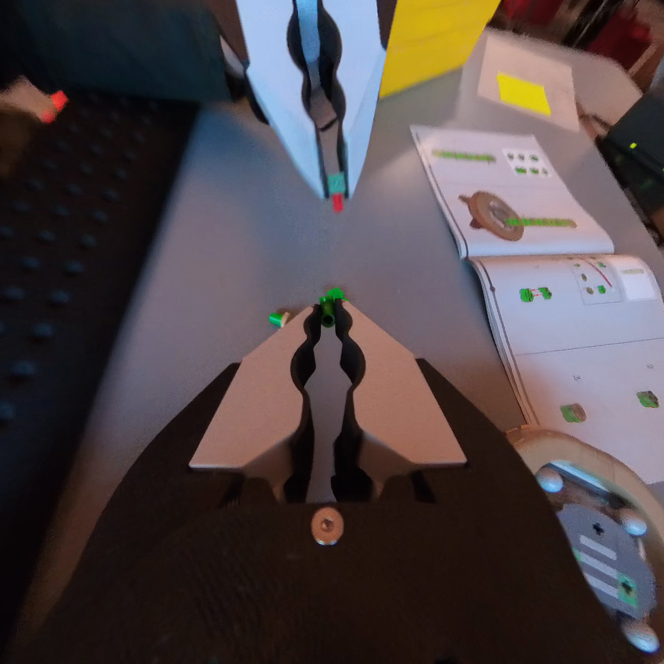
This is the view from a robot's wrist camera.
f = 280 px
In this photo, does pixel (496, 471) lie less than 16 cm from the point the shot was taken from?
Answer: yes
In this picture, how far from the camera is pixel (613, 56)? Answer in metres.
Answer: 2.222
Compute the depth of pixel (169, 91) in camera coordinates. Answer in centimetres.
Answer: 24.6
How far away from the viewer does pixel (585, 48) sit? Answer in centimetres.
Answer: 209.6
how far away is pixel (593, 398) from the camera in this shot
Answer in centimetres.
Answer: 21.2
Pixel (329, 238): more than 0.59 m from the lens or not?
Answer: no
